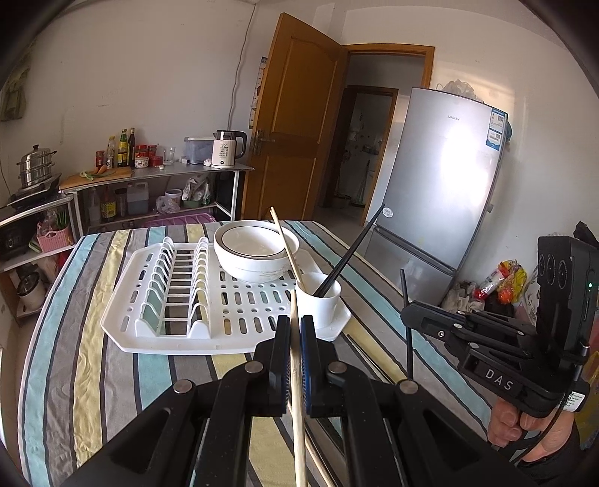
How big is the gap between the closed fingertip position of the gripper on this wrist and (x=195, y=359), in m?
0.207

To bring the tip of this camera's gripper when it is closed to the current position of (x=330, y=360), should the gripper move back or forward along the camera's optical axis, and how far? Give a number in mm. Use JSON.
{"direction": "back", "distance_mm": 45}

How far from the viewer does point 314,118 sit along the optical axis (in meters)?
1.592

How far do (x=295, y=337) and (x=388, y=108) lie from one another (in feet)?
11.435

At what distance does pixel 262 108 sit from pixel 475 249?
168.4 centimetres

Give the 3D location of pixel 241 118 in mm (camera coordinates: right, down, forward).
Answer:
(-444, -1160, 1555)

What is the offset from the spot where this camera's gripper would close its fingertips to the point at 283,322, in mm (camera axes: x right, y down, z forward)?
(-6, -5, -18)

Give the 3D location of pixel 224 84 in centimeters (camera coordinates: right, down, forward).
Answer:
(-55.1, -134.3, 129.5)

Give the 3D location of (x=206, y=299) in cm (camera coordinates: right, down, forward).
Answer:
(-14.4, 6.0, 34.4)

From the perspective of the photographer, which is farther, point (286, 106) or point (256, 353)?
point (286, 106)

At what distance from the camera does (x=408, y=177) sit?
36.89 inches

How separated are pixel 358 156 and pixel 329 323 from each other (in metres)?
3.940

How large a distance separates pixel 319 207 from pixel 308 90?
2.065 meters

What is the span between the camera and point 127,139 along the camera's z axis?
103.4 centimetres

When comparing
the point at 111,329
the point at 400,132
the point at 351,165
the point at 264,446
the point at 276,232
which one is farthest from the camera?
the point at 351,165

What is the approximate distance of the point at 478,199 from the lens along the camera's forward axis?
71.0 centimetres

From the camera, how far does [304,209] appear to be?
6.856 ft

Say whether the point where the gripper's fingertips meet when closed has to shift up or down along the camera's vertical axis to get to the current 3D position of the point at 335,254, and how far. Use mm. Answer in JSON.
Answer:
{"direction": "up", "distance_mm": 56}

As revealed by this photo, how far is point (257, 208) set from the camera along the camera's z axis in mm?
1727

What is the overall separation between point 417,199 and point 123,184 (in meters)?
1.719

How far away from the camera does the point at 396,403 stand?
2.45 inches

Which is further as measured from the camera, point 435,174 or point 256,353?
point 435,174

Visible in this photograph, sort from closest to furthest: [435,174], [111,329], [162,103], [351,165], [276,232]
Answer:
[111,329]
[276,232]
[435,174]
[162,103]
[351,165]

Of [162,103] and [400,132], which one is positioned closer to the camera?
[162,103]

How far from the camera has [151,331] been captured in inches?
9.88

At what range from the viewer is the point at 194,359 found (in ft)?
0.858

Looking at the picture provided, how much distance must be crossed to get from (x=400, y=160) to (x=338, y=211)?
260.4 centimetres
